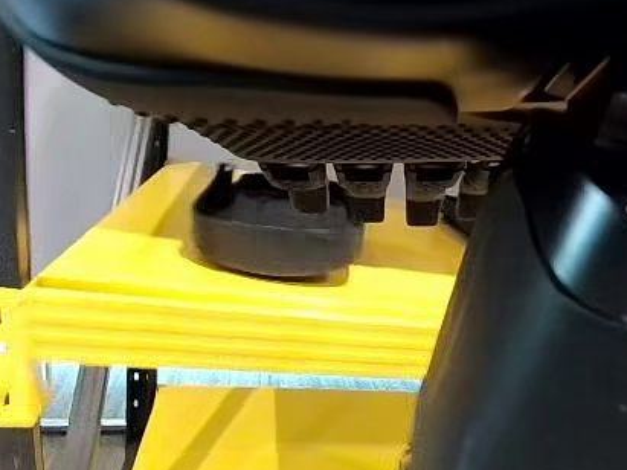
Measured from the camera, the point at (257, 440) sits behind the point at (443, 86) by 23.7 inches.
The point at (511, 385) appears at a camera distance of 2.8 inches.
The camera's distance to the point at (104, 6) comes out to 2.3 inches.
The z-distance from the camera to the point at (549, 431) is 2.7 inches.
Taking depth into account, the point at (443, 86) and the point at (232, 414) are 28.3 inches apart.
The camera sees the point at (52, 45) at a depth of 2.5 inches.
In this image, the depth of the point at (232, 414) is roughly 27.8 inches.
